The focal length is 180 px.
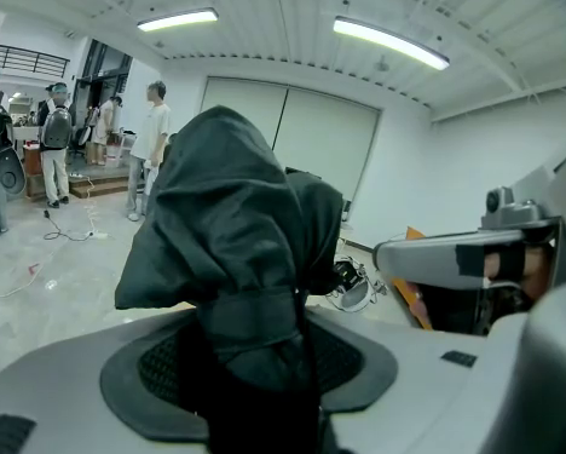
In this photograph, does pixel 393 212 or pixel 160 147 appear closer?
pixel 160 147

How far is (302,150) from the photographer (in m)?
3.182

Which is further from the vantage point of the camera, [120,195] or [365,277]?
[120,195]

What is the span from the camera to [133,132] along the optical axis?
2.711 meters

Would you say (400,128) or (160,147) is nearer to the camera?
(160,147)

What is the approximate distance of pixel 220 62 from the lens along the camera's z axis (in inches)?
100.52

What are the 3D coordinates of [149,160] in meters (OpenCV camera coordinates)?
(-1.368, -0.706, 1.517)

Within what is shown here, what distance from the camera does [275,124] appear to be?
3064 mm

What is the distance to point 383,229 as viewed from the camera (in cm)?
328.6

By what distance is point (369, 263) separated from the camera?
2921mm

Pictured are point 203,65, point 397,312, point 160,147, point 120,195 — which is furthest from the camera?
point 203,65

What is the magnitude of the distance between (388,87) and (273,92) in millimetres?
1999

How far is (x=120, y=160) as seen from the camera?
269.1 cm

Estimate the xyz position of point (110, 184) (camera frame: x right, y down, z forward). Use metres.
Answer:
(-2.785, -0.705, 2.141)

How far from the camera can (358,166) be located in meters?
3.199

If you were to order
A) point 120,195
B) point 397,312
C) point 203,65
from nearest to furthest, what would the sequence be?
point 397,312 < point 120,195 < point 203,65

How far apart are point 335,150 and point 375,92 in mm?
1245

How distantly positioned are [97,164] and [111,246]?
282.9 centimetres

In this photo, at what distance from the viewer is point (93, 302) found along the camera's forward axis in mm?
712

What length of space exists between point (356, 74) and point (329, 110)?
0.763 m

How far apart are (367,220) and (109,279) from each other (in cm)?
367.1

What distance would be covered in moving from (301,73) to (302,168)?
1693mm

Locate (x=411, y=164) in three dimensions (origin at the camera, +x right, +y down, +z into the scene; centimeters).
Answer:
(230.2, -107.6, 289.8)
